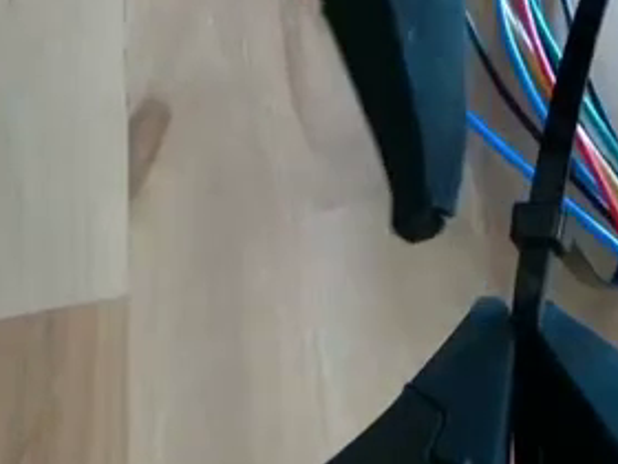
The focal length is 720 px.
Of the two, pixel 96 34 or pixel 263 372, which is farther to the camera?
pixel 96 34

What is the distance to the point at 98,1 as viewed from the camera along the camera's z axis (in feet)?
0.735

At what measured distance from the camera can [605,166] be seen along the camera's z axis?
0.166m

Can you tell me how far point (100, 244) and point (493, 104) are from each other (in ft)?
0.345

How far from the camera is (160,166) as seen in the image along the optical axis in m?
0.196

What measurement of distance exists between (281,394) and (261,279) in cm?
2.8

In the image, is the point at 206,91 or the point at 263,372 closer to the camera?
the point at 263,372

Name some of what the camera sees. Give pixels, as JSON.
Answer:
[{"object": "thin dark ziptie", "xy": [574, 54]}]

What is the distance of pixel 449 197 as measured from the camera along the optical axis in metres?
0.104

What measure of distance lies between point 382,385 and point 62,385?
0.073 metres

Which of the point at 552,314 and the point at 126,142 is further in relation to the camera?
the point at 126,142

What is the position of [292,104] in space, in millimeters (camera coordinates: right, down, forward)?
(-4, -34, 196)

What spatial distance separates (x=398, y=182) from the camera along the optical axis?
102 millimetres

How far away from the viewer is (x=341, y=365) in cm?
16.5

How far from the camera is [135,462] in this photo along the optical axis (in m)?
0.167

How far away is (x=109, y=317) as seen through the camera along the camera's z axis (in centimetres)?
18.2

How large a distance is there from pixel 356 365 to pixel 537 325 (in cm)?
7.9

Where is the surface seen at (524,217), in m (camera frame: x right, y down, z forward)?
(0.029, -0.002, 0.094)
